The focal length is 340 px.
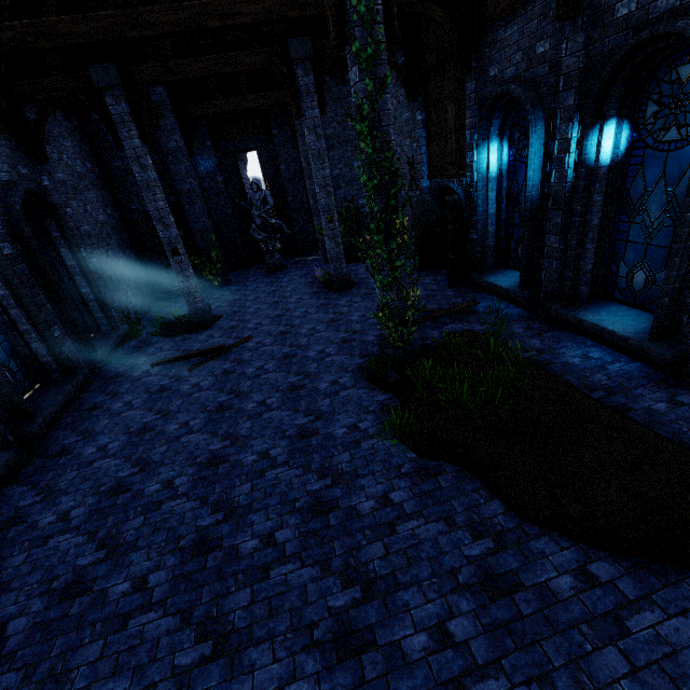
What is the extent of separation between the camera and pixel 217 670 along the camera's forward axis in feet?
10.3

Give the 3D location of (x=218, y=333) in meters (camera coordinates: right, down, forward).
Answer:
(-3.91, -0.35, 10.64)

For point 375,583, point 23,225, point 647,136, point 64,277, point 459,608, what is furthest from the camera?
point 64,277

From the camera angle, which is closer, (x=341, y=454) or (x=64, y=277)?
(x=341, y=454)

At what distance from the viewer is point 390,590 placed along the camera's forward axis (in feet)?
11.4

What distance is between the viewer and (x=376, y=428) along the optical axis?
18.5 ft

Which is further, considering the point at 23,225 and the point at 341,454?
the point at 23,225

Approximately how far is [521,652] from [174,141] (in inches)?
653

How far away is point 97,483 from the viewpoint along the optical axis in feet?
18.4

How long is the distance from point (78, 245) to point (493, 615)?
40.0 ft

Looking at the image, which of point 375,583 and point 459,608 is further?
point 375,583

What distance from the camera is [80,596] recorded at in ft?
13.0

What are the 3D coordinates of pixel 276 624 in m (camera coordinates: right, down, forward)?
(-0.67, 2.74, 3.38)

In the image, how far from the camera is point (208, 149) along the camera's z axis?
15969mm

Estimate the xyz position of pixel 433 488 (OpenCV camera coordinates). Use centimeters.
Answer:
(114, 185, 444)

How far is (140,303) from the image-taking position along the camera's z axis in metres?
13.6

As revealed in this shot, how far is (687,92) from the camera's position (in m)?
4.74

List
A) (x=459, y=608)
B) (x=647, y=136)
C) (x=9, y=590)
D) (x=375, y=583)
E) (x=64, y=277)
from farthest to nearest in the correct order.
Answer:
(x=64, y=277), (x=647, y=136), (x=9, y=590), (x=375, y=583), (x=459, y=608)

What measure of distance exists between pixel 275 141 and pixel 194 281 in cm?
945

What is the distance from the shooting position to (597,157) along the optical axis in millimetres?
5703

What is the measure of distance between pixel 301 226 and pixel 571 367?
50.0ft

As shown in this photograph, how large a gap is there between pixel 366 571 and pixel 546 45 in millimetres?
8796

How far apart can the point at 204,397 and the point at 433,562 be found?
18.4ft
